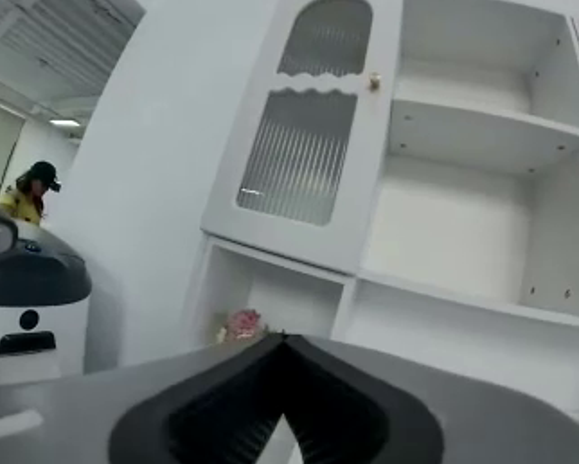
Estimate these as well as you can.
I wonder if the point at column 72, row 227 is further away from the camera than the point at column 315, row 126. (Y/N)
Y

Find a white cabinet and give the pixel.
column 473, row 301

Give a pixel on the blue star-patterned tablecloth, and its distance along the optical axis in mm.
I can't see the blue star-patterned tablecloth here.

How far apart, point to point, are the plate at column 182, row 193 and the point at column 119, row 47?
I'd need a view that shows the plate, and this one doesn't.

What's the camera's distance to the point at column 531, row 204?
Looking through the camera, the point at column 531, row 204 is about 519 mm away.

